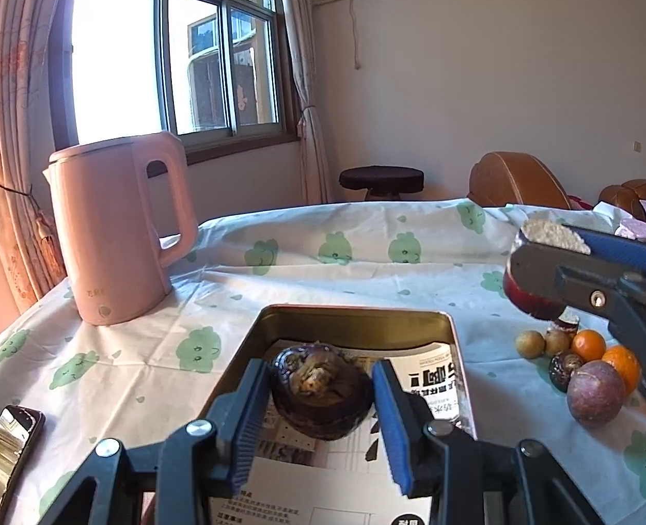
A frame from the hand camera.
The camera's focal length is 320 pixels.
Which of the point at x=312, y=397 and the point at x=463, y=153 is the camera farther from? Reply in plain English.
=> That's the point at x=463, y=153.
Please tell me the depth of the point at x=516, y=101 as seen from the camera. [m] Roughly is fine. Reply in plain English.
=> About 1.9 m.
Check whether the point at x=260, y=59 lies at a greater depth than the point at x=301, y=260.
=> yes
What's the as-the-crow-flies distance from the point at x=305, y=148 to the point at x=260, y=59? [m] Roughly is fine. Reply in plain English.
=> They're about 0.8 m apart.
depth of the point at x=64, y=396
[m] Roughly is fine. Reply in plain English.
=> Around 0.2 m.
